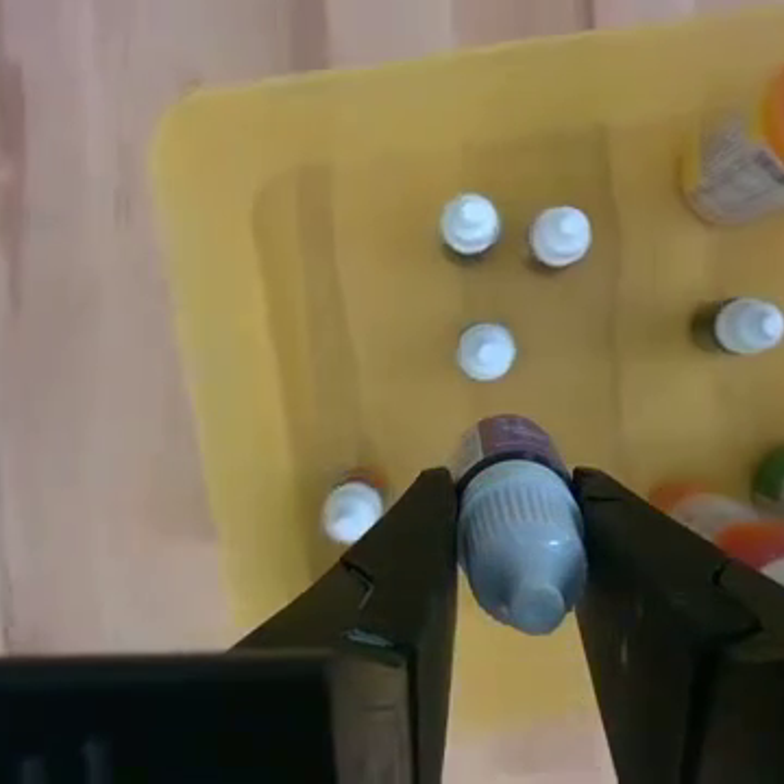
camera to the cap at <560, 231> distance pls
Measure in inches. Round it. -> 8 inches
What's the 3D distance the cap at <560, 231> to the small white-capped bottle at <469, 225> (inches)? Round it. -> 1 inch
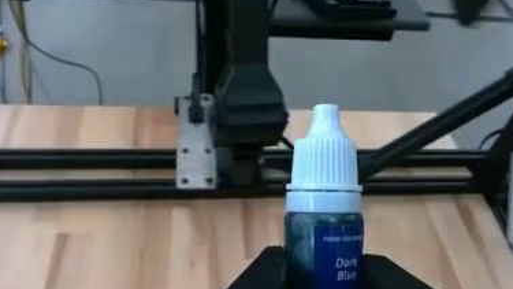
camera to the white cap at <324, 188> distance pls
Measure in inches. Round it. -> 4 inches
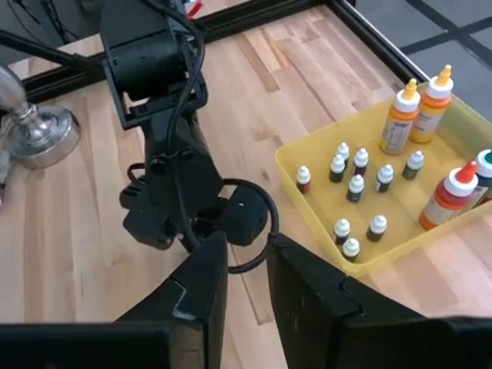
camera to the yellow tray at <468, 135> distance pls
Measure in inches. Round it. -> 18 inches
